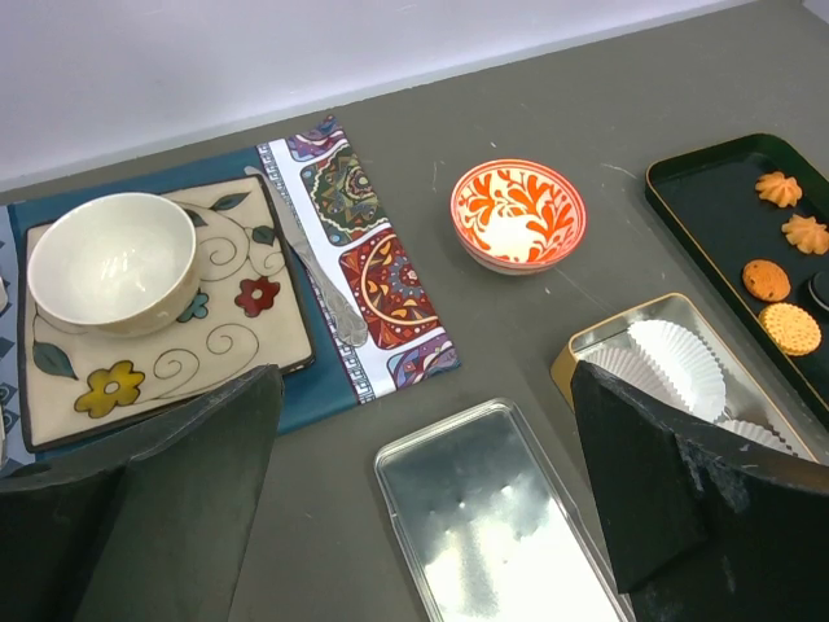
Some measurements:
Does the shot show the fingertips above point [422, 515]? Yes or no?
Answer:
Yes.
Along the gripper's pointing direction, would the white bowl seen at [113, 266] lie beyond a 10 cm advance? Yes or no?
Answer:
yes
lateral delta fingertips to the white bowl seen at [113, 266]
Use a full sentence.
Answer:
Lining my fingers up with the white bowl seen at [113, 266] takes a sideways move of 25.4 cm left.
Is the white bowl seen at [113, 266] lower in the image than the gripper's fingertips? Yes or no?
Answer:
No.
